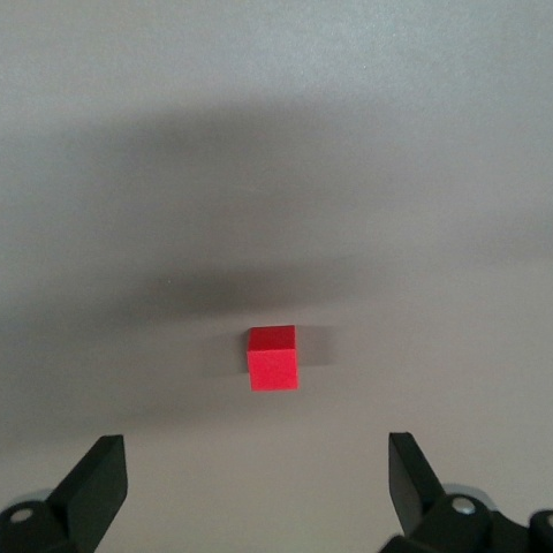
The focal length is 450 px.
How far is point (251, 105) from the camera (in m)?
0.284
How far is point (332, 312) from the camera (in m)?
0.343
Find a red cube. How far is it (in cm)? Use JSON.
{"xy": [273, 345], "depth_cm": 32.4}
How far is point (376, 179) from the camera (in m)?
0.303
